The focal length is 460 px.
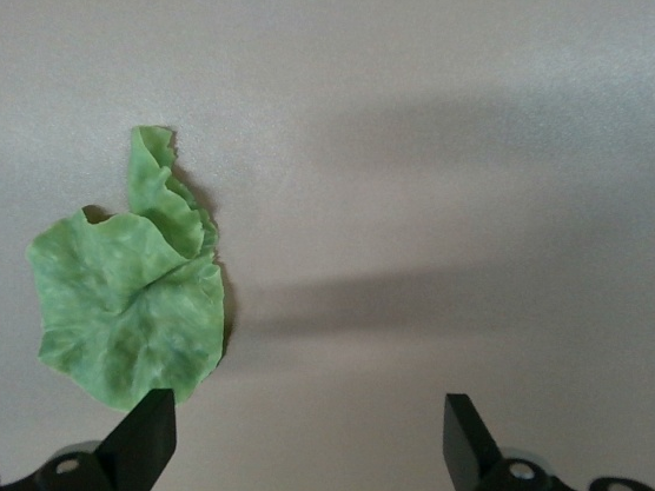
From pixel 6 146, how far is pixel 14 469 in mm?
187

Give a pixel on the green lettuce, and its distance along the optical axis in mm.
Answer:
(130,303), 235 mm

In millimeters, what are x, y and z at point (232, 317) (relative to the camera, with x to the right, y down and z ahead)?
(-50, 38, 244)

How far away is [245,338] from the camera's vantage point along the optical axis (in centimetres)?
24.7

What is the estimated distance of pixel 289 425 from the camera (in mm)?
258

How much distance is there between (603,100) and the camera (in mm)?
213

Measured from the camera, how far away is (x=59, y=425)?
263mm

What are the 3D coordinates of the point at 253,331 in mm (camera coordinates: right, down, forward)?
(-39, 46, 246)

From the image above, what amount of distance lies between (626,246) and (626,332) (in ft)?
0.158

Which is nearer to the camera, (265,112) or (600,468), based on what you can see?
(265,112)

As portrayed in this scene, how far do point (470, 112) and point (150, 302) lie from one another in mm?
187

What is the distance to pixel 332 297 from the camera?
0.788 ft

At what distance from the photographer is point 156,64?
0.708 ft

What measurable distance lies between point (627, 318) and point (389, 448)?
148mm

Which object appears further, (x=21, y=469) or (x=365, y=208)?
(x=21, y=469)

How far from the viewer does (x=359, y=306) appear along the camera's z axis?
241 mm

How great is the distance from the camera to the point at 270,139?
222 millimetres

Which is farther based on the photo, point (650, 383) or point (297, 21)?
point (650, 383)
